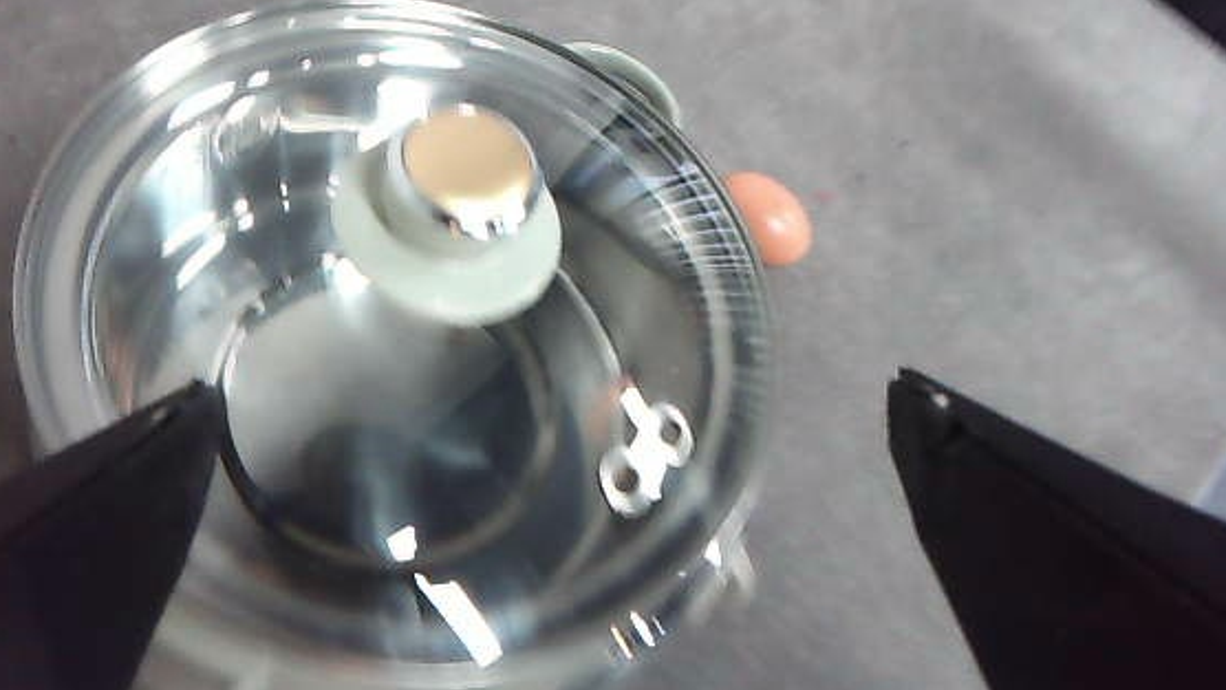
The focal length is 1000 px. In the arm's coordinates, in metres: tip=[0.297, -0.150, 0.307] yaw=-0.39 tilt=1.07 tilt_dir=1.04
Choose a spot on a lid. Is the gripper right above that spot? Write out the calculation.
Lid: pixel (461, 283)
Going straight down, the gripper lands: below the image
Gap right in the image ≈ 0.003 m
Gap up in the image ≈ 0.104 m
Image right, in the arm's axes = (cos(yaw), sin(yaw)) = (cos(-0.39), sin(-0.39)) = (0.925, -0.380)
Image up, in the arm's axes = (-sin(yaw), cos(yaw)) = (0.380, 0.925)
Move = gap right × image right + gap up × image up = 0.003 × (0.925, -0.380) + 0.104 × (0.380, 0.925) = (0.042, 0.095) m
New position = tip + move = (0.297, -0.150) + (0.042, 0.095) = (0.339, -0.055) m
Length of the move = √(0.042² + 0.095²) = 0.104 m
Lined up (within 0.02 m)? 0.104 ≥ 0.02, so no
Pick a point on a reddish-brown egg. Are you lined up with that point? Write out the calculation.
Reddish-brown egg: pixel (775, 217)
Going straight down, the gripper lands: below the image
Gap right in the image ≈ 0.185 m
Gap up in the image ≈ 0.272 m
Image right, in the arm's axes = (cos(yaw), sin(yaw)) = (cos(-0.39), sin(-0.39)) = (0.925, -0.380)
Image up, in the arm's axes = (-sin(yaw), cos(yaw)) = (0.380, 0.925)
Move = gap right × image right + gap up × image up = 0.185 × (0.925, -0.380) + 0.272 × (0.380, 0.925) = (0.274, 0.181) m
New position = tip + move = (0.297, -0.150) + (0.274, 0.181) = (0.571, 0.031) m
Length of the move = √(0.274² + 0.181²) = 0.328 m
Lined up (within 0.02 m)? 0.328 ≥ 0.02, so no
